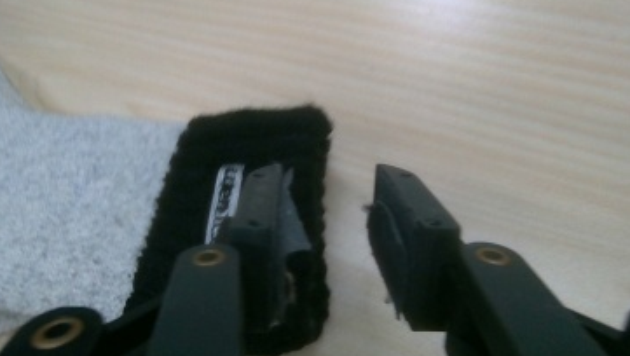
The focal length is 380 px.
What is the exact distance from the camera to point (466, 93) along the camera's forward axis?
0.181 metres

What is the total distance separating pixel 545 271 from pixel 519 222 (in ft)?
0.065

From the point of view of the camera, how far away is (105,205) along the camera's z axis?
6.78 inches

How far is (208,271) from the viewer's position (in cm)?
6.8

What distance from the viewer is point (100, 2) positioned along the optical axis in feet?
0.787

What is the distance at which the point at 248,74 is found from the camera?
201 millimetres

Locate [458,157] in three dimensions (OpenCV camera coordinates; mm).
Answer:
(62, -9, 169)

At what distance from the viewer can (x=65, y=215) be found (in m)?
0.172

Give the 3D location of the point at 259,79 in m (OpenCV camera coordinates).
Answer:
(-0.030, -0.052, 0.199)

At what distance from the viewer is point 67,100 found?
8.22 inches

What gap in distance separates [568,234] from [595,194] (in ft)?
0.070

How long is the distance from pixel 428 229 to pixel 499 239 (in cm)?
9.3

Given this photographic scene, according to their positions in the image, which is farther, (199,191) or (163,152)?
(163,152)

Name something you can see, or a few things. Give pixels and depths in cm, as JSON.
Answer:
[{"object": "black cuff", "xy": [257, 150], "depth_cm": 15.7}]

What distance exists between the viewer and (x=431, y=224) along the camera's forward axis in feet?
0.256

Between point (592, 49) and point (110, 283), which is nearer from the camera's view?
point (110, 283)

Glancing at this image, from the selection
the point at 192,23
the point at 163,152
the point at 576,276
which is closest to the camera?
the point at 576,276
